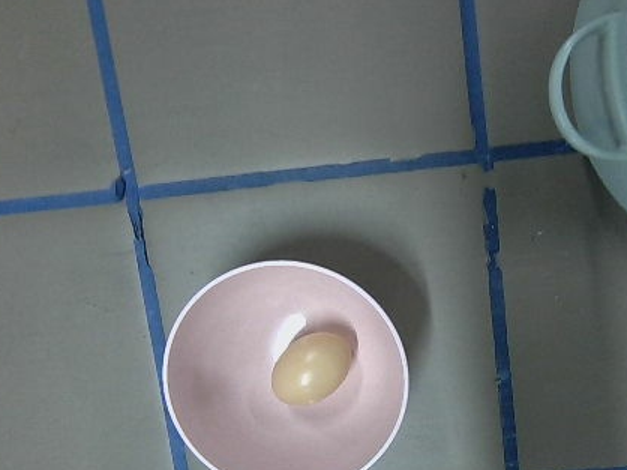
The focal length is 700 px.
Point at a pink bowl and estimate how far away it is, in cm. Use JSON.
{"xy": [270, 446], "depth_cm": 47.4}
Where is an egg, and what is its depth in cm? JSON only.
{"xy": [311, 368], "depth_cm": 45.0}
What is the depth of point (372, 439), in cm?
44.5
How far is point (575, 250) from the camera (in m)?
0.478
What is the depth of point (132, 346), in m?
0.489
